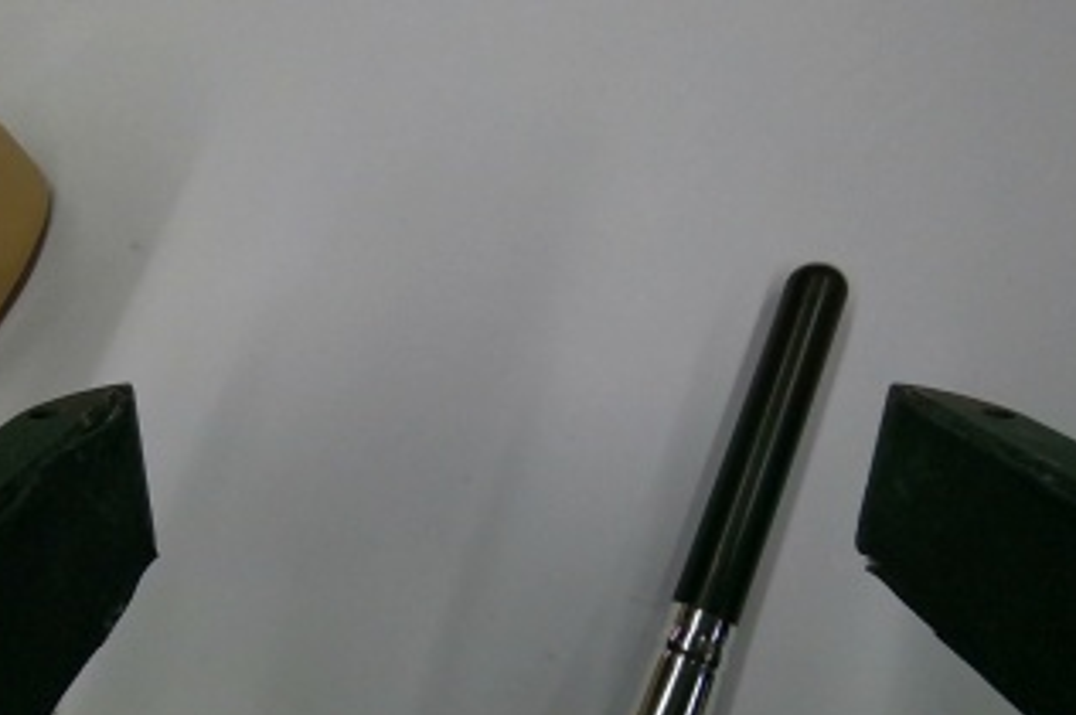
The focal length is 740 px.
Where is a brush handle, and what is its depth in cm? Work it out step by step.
Position in the image: (754, 495)
Edges: (697, 535), (758, 556)
Span in the image = sqrt((758 - 697)**2 + (556 - 535)**2) = 65 px
Real span ~ 1.1 cm
Distance = focal length * real span / span in the image = 740 * 1.1 / 65 = 12.5 cm
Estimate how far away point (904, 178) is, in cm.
16.1
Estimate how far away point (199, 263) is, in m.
0.184
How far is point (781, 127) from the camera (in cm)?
16.9
